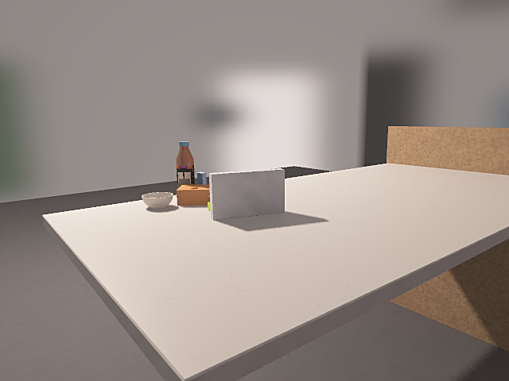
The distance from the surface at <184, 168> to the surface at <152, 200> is 0.17 m.
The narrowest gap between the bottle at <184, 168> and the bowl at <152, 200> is 0.07 m.
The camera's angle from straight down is 79 deg.
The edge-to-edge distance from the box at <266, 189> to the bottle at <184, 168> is 0.24 m.
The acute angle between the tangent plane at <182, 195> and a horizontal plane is 90 deg.
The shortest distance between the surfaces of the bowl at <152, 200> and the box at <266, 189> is 0.16 m.
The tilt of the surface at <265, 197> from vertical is 0 deg.
